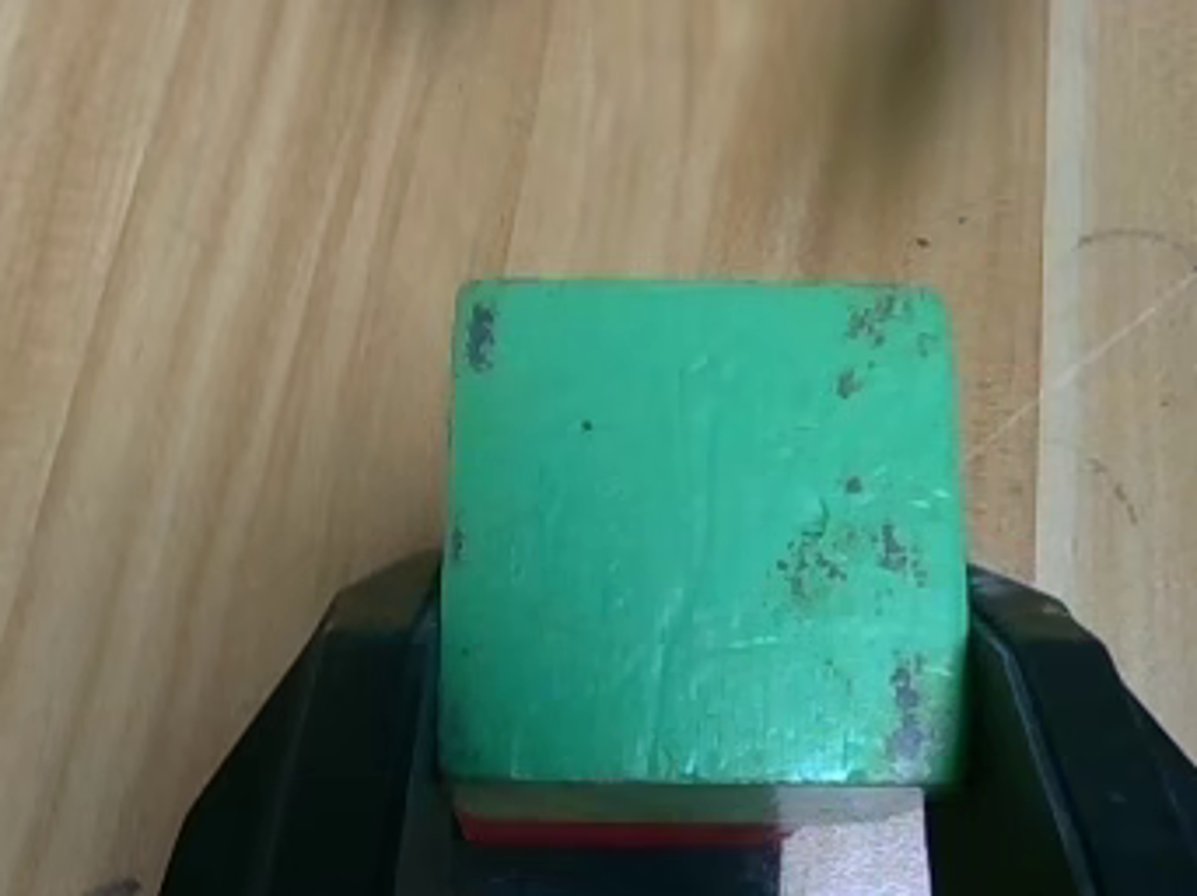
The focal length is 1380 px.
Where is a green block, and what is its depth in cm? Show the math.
Location: (708, 516)
Edges: (449, 551), (964, 551)
Apparent size = 964 - 449 = 515 px
Real size ≈ 3.8 cm
Distance from the camera = focal length · real size / apparent size = 1380 · 3.8 / 515 = 10.2 cm
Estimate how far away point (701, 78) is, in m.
0.218
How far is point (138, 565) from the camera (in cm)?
18.7
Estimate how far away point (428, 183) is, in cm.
20.9
